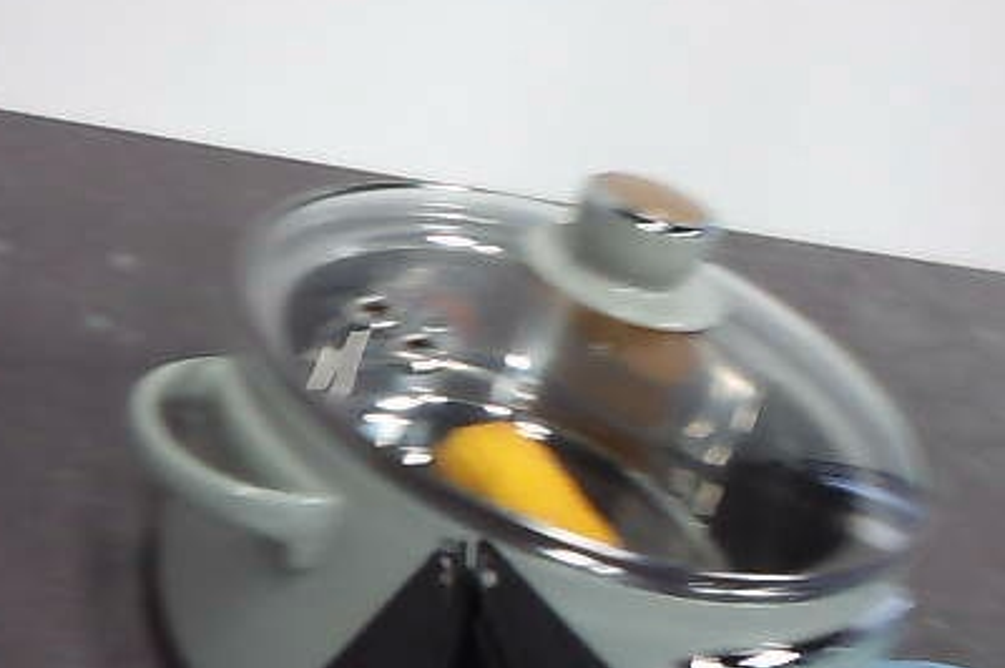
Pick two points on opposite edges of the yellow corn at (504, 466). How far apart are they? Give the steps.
True size ≈ 6.1 cm
Edges: (445, 439), (596, 508)
Size in the image = √((596 - 445)² + (508 - 439)²) = 166 px
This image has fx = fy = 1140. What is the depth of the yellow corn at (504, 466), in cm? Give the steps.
Depth = focal length · true size / size in the image = 1140 · 6.1 / 166 = 41.9 cm
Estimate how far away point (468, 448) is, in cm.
41.6
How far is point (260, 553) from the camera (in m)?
0.316
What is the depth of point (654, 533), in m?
0.464
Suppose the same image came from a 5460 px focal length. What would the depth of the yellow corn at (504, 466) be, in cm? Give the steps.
Depth = focal length · true size / size in the image = 5460 · 6.1 / 166 = 200.6 cm
